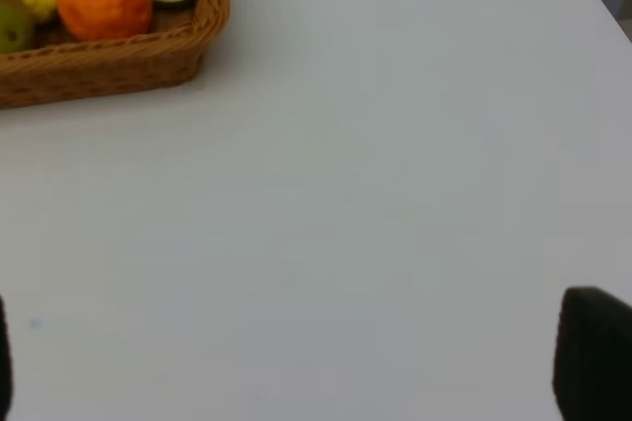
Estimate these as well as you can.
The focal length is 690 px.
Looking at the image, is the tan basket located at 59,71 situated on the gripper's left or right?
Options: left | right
left
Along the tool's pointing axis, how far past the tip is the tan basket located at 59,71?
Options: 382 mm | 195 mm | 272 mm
382 mm
